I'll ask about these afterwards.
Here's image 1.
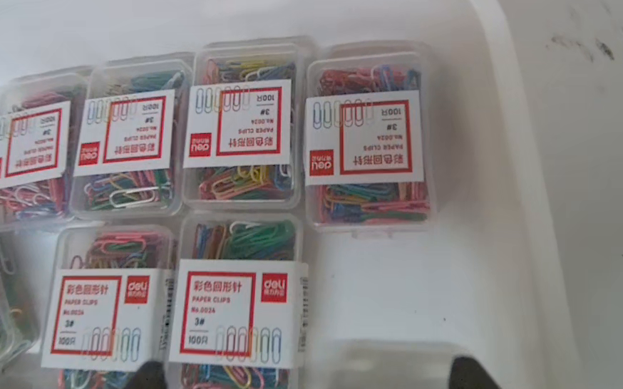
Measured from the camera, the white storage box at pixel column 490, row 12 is 16.7 cm away.
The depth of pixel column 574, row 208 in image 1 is 20.3 cm.
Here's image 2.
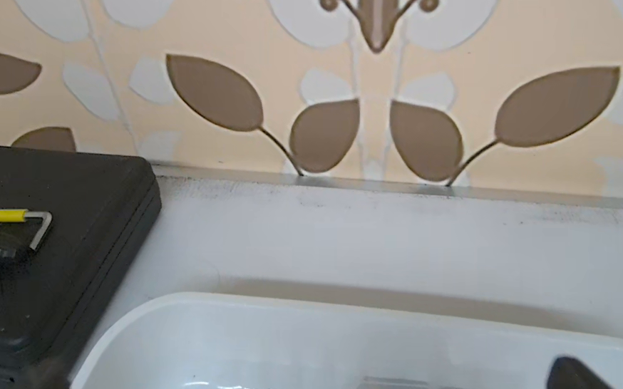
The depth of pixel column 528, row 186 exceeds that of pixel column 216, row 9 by 6.7 cm.
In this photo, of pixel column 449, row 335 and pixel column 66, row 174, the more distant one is pixel column 66, row 174.
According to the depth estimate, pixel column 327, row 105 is 48.5 cm from the camera.
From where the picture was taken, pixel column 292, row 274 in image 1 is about 19.6 cm away.
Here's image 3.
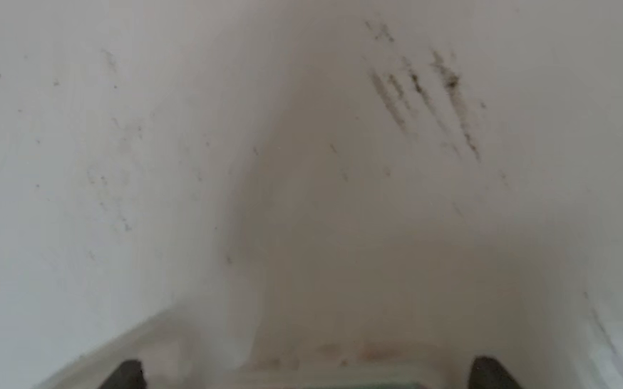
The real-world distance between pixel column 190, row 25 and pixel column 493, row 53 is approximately 8.0 cm.
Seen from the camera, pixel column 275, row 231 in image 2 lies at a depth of 47.1 cm.
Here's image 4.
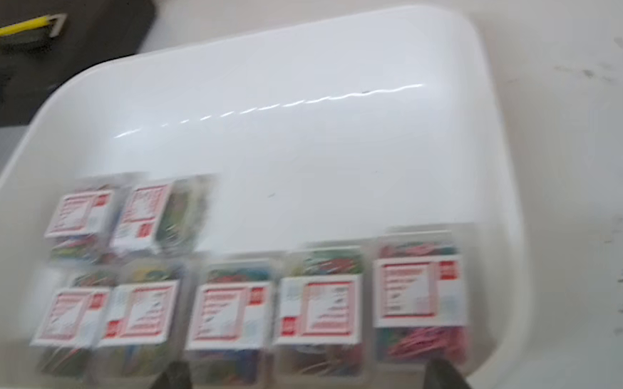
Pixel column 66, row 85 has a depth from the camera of 41.8 cm.
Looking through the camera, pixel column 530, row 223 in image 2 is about 45.9 cm away.
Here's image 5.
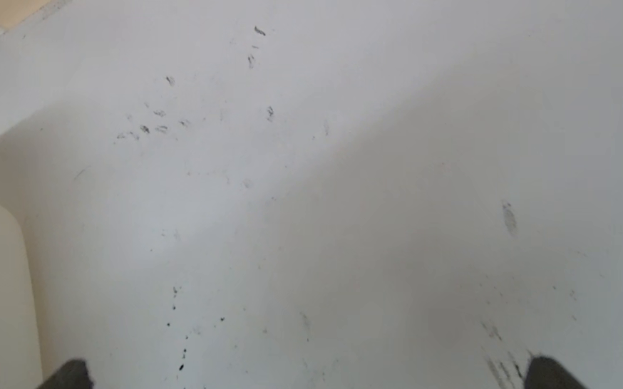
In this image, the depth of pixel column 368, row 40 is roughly 28.3 cm.
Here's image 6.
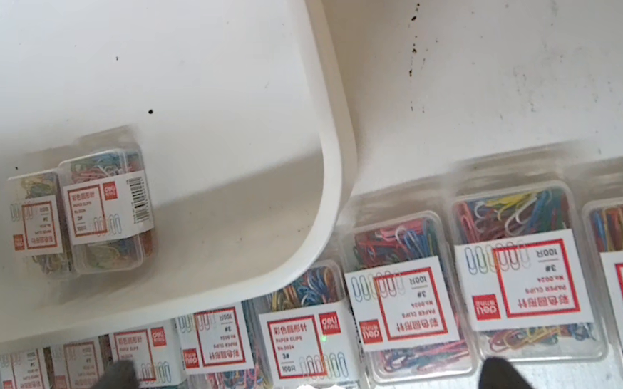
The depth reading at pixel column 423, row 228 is 23.1 cm.
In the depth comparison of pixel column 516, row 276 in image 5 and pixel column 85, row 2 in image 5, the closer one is pixel column 516, row 276 in image 5.
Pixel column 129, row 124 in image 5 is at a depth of 32.5 cm.
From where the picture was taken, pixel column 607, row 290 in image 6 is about 20.5 cm away.
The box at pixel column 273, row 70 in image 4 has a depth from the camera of 39.8 cm.
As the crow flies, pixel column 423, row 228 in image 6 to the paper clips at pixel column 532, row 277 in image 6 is 4.8 cm.
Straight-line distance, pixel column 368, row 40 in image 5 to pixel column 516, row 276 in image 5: 15.0 cm.
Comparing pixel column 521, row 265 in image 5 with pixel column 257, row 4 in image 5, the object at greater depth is pixel column 257, row 4 in image 5.
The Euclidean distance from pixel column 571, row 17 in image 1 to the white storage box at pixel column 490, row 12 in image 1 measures 7.7 cm.
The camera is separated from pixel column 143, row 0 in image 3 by 13.2 cm.
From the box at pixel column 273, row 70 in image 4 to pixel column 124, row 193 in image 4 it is 15.5 cm.
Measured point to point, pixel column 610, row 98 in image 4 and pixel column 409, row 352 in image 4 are 21.2 cm apart.
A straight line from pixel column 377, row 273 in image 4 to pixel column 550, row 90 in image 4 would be 18.1 cm long.
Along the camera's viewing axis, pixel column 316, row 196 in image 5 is 25.2 cm out.
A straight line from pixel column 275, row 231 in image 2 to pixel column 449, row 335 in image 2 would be 20.3 cm long.
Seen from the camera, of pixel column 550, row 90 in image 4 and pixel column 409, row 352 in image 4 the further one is pixel column 550, row 90 in image 4.
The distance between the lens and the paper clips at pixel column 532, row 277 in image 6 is 21.1 cm.
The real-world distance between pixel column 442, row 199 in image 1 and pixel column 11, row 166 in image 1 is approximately 20.4 cm.
